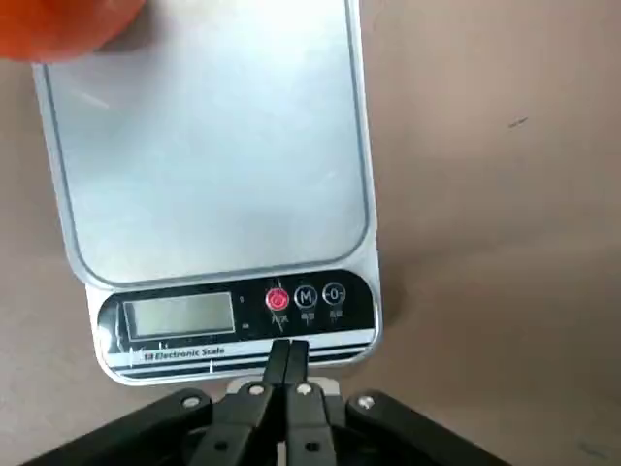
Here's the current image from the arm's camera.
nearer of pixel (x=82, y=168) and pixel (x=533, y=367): Pixel (x=82, y=168).
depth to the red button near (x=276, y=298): 0.19 m.
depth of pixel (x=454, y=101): 0.21 m.
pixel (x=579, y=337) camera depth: 0.22 m.
